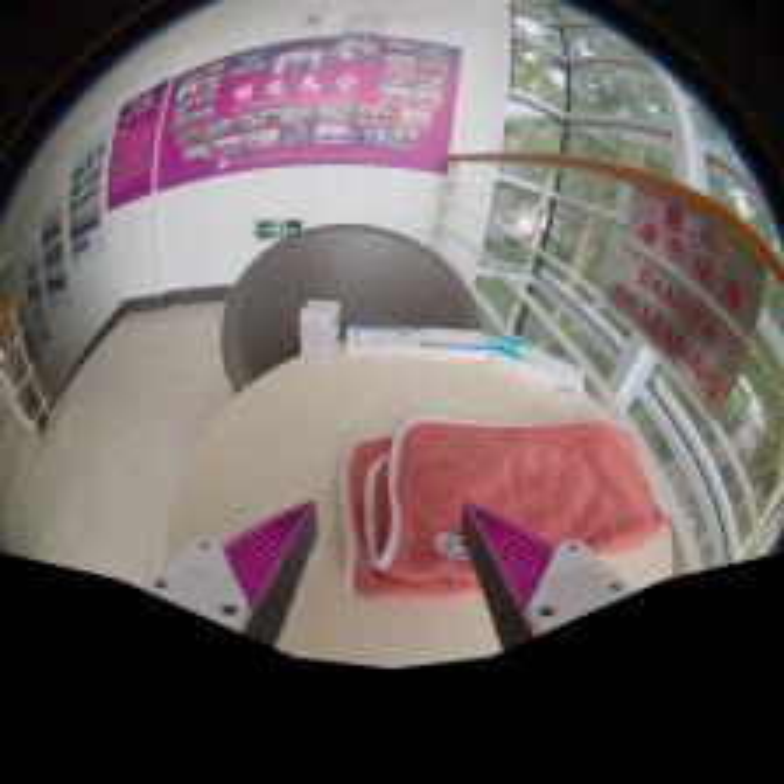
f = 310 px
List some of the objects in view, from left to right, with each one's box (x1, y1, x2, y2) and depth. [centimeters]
gray chair: [220, 224, 483, 392], 100.4 cm
green exit sign: [256, 220, 301, 238], 184.5 cm
white box: [301, 301, 340, 364], 36.9 cm
red towel: [340, 438, 480, 595], 18.5 cm
white box: [346, 326, 424, 357], 43.0 cm
red towel: [374, 416, 668, 581], 27.4 cm
white box: [424, 329, 494, 360], 44.6 cm
white box: [494, 336, 584, 396], 44.0 cm

